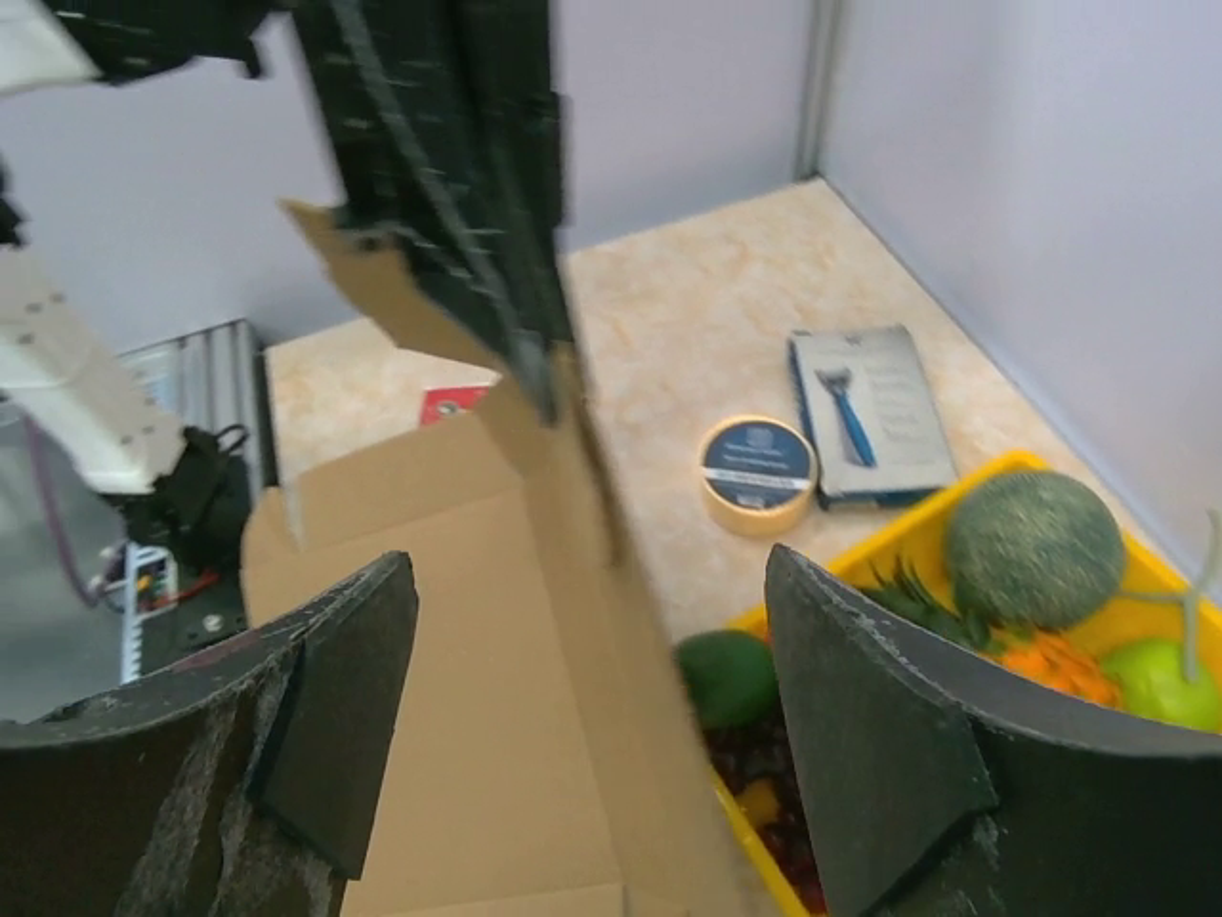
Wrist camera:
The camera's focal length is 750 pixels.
**Passing an item from the spot of the tape roll to the spot of the melon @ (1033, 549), which image direction does it move: left or right?
A) left
B) right**
B

**Looking at the front of a transparency of this image, is the tape roll on the left or right of the melon?
A) left
B) right**
A

**If you counted objects on each side of the photo's vertical midline, which side's count, left or right, would include the yellow fruit tray @ (1121, 621)?
A) right
B) left**
A

**Facing the same way as the lens, would the yellow fruit tray @ (1121, 621) be off to your left or right?
A) right
B) left**
A

